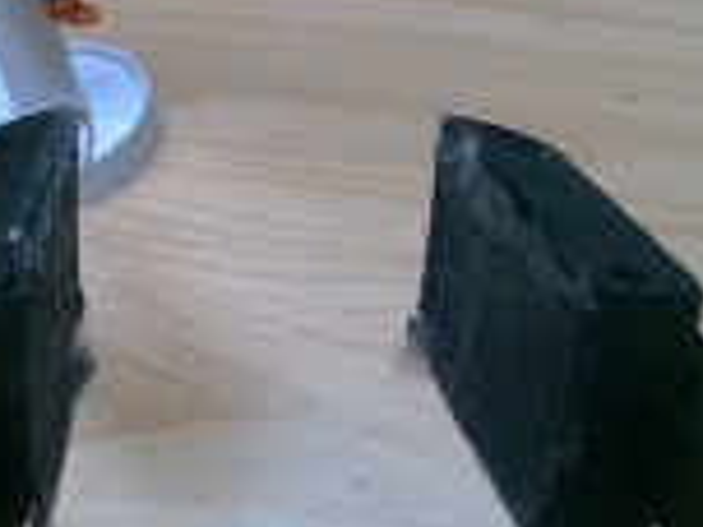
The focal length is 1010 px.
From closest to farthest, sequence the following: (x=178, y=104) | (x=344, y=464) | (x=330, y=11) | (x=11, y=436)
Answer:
(x=11, y=436)
(x=344, y=464)
(x=178, y=104)
(x=330, y=11)

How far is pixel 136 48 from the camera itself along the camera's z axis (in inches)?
12.40

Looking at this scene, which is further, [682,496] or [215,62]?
[215,62]

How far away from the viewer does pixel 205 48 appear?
31.2 centimetres

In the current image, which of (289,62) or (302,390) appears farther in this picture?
(289,62)

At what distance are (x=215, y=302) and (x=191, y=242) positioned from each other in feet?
0.069

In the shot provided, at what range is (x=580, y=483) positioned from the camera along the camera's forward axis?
83 mm

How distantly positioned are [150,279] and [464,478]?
9.1cm

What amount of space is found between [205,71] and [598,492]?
0.798 ft

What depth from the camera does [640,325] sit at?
3.08 inches

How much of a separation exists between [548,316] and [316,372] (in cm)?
15.6

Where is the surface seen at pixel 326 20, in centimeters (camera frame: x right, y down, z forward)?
(-0.9, -7.7, 31.6)

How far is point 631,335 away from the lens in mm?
78

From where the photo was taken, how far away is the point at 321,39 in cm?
31.1

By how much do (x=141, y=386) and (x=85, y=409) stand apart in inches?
0.55

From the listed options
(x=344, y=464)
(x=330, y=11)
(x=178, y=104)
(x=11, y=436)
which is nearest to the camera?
(x=11, y=436)

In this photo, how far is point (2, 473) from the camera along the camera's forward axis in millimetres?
76

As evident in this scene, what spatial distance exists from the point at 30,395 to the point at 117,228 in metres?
0.195

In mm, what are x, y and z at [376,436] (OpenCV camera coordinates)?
(4, 37, 225)

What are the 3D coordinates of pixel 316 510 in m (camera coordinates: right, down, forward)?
(-0.008, 0.051, 0.215)

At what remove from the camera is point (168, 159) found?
0.282m

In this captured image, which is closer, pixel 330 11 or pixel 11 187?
pixel 11 187

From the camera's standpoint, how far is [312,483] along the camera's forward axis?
0.719 feet
